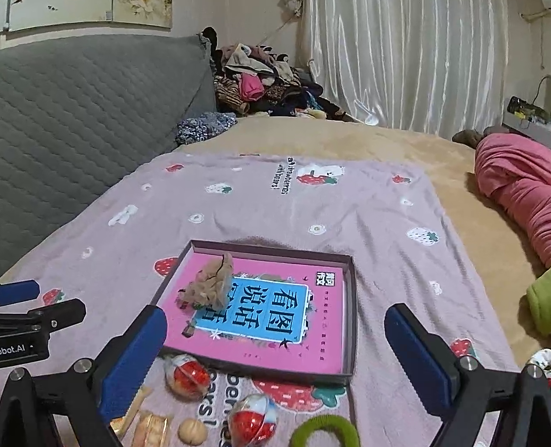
Query: Pixel (484, 324) — depth in millimetres? Answer in a sentence.
Result: From the viewpoint of this photo, pixel (484, 324) is 333mm away.
Query: dist pixel (212, 281) to pixel (194, 236) in millimetres? Answer in a sentence.
Result: A straight line from pixel (212, 281) to pixel (194, 236) would be 188mm long.
Query: Which is nearer in depth, pixel (281, 214) or pixel (212, 281)? Answer in a sentence.
Result: Looking at pixel (281, 214) and pixel (212, 281), what sits nearer the lens is pixel (212, 281).
Query: What's the 3D distance pixel (281, 214) to pixel (333, 147) in millimetres? Answer in a sentence.
Result: Taking depth into account, pixel (281, 214) and pixel (333, 147) are 598mm apart.
Query: Based on this photo, what's the distance between pixel (133, 52) and pixel (397, 385) in millimetres? Answer in a sentence.
Result: The vector from pixel (133, 52) to pixel (397, 385) has a length of 1391mm.
Query: How far off is pixel (133, 52) from whoever took this picture in millimetres? Answer in a sentence.
Result: The estimated depth of pixel (133, 52) from the camera is 898mm.
